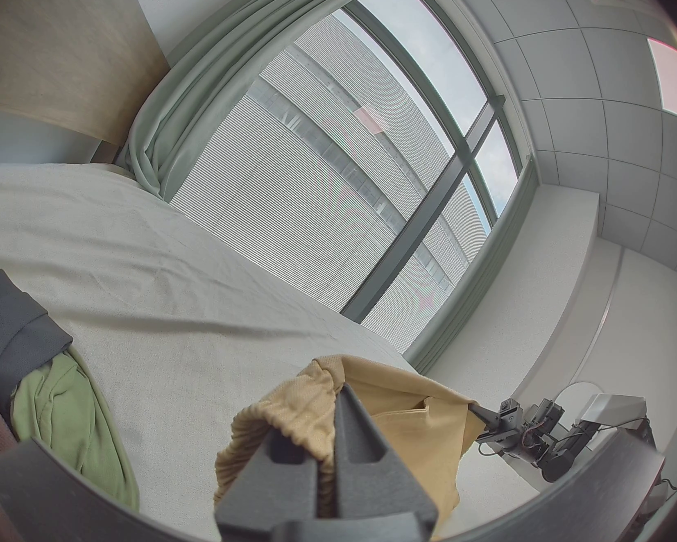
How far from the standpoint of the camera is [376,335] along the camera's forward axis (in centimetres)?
147.2

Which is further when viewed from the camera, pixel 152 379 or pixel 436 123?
pixel 436 123

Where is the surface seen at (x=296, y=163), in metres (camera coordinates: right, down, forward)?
(-0.210, -0.553, 1.000)

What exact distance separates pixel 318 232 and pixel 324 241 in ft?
0.212

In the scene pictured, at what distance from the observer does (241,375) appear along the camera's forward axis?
286 mm

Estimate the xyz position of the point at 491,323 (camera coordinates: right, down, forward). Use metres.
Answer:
(1.426, 0.480, 1.708)

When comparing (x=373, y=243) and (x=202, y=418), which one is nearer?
(x=202, y=418)

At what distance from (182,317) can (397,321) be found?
1520 millimetres

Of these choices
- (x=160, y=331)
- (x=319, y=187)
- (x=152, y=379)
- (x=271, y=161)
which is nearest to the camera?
(x=152, y=379)

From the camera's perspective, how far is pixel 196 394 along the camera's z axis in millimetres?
197

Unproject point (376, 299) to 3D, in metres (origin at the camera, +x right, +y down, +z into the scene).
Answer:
(0.255, 0.193, 1.420)

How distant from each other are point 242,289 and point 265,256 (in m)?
0.547

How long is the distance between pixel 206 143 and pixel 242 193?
0.293 meters

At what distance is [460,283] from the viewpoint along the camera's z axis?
173.4 cm

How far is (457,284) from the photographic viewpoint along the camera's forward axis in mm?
1766

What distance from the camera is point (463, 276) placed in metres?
1.751

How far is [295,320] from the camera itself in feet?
2.197

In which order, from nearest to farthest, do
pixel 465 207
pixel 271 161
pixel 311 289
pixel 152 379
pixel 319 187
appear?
pixel 152 379
pixel 271 161
pixel 319 187
pixel 311 289
pixel 465 207

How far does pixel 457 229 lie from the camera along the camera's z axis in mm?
1601

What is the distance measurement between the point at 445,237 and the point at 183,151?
173.7 cm

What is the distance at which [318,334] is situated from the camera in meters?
0.702

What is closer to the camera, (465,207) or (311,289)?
(311,289)

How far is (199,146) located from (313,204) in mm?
636
